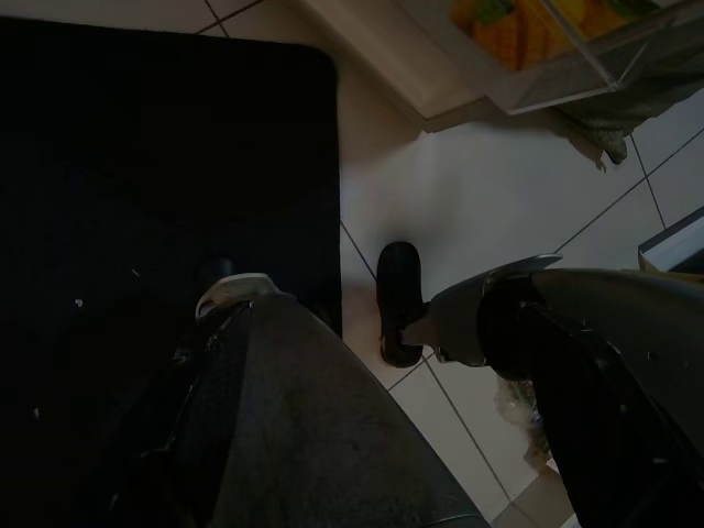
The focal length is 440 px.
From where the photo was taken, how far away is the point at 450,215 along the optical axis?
72.5 cm

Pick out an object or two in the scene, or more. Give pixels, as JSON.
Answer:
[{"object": "black mat", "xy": [166, 166]}]

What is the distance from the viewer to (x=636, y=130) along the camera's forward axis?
2.742 ft

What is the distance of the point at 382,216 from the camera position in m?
0.69

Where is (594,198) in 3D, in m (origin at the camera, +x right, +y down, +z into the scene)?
(0.438, -0.122, 0.811)

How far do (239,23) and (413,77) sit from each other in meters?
0.25

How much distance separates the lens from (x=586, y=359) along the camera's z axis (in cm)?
8.2

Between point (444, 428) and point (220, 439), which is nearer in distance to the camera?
point (220, 439)

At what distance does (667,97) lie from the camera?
0.64m

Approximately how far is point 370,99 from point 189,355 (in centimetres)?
63.7

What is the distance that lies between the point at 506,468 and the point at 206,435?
0.87 meters

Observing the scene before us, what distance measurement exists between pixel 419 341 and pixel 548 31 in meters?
0.35

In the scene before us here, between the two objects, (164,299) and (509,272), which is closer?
(509,272)

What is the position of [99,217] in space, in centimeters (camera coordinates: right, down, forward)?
(-33.0, -6.1, 56.2)

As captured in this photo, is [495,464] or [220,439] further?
[495,464]

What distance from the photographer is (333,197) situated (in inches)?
26.06

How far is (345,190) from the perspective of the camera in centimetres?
66.7

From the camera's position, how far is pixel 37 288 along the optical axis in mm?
547
